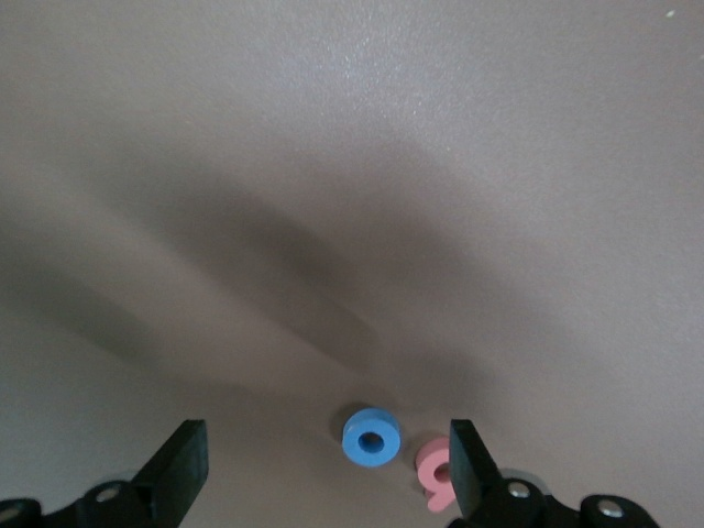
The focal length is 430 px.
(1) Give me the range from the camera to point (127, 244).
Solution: It's about 6.5 inches away.
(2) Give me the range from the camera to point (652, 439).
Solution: It's about 7.4 inches away.
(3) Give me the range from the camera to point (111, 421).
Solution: It's about 7.5 inches away.
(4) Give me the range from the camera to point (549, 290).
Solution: It's about 6.6 inches away.
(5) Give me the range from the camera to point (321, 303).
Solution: It's about 6.7 inches away.
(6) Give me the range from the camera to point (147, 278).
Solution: It's about 6.7 inches away.
